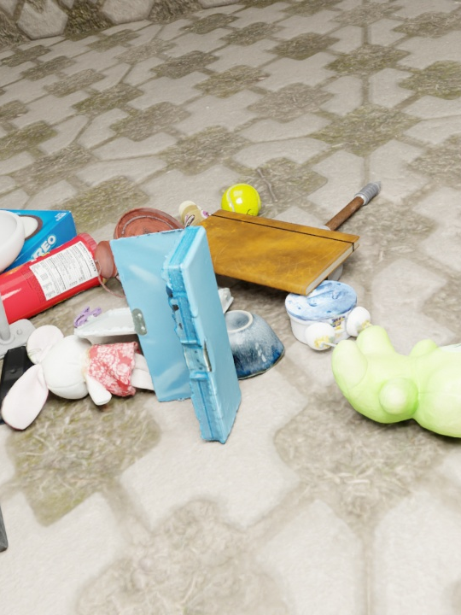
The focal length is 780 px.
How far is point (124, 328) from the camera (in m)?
1.00
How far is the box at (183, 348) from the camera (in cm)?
86.1
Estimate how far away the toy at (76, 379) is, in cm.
98.2
